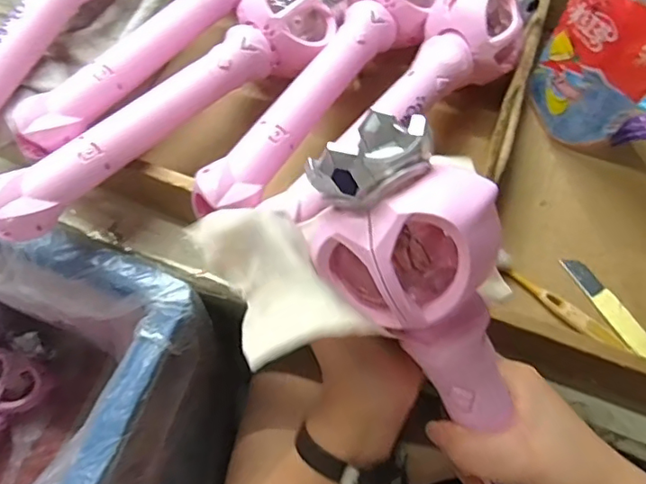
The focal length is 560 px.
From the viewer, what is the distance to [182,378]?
0.459 meters

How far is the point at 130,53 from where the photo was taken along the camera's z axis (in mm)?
461

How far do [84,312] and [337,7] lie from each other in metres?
0.358

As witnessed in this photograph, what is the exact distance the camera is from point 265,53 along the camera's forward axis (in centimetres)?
48.1

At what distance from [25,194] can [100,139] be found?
6.6cm

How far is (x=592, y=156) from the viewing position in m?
0.529

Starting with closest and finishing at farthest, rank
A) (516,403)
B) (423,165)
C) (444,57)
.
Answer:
1. (423,165)
2. (516,403)
3. (444,57)

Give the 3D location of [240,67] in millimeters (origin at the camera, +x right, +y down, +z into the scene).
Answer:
(-72, -153, 473)

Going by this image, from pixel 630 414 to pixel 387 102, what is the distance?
0.309 meters

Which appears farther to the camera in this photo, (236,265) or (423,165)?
(236,265)

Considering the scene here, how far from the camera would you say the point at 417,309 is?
11.04 inches

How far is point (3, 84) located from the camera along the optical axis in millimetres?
456

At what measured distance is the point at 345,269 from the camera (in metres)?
0.295

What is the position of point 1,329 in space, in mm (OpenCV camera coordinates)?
(-435, 114, 776)

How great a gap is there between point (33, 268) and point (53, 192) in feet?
0.292

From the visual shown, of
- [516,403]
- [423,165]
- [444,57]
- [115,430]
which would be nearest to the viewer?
[423,165]

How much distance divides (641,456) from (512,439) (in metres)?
0.191

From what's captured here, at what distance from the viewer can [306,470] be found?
324 mm

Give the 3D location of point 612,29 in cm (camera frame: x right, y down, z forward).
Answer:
(22.3, -16.5, 41.2)

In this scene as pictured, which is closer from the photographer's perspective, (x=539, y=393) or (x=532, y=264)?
(x=539, y=393)

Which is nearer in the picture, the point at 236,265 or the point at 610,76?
the point at 236,265

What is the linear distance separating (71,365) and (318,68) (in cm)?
58.0

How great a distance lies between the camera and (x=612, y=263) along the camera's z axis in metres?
0.484
